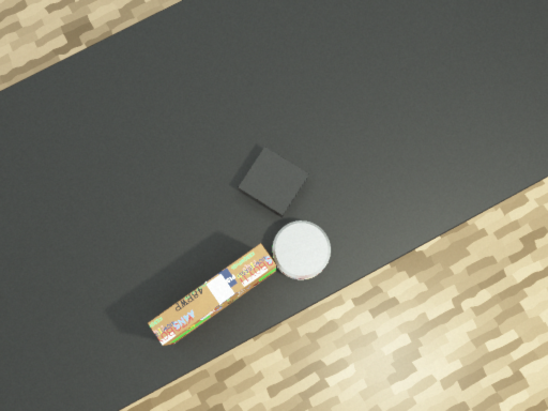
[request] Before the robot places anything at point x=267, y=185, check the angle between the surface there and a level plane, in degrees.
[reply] Approx. 0 deg
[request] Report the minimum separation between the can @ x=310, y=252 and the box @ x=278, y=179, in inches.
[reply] Approx. 0.6 in
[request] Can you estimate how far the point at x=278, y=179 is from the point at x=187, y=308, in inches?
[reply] Approx. 9.7 in
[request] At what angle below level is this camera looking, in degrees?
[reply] Approx. 80 deg
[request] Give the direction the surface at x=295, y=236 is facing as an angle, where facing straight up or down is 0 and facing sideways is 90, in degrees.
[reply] Approx. 0 deg
